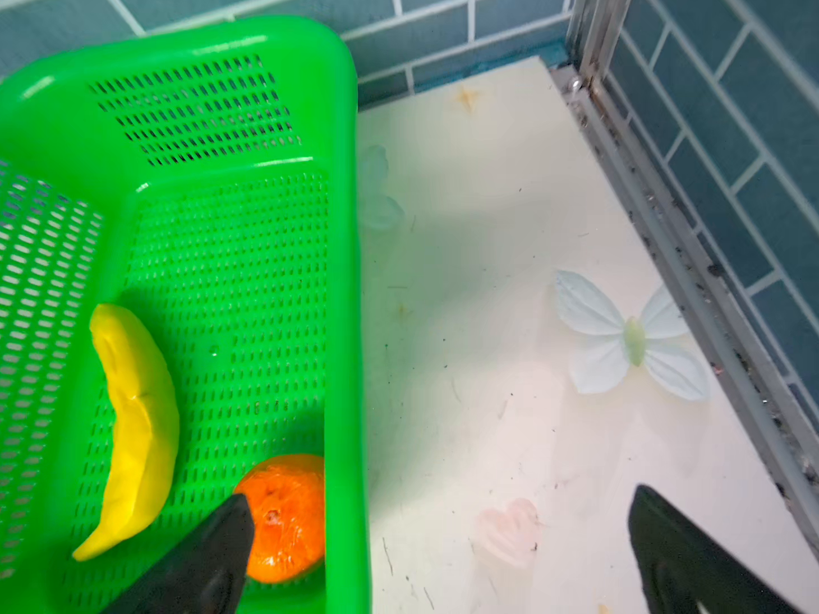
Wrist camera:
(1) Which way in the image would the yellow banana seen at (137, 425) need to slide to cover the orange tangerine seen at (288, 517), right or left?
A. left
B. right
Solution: B.
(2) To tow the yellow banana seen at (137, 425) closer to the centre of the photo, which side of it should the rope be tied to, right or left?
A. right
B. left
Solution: A.
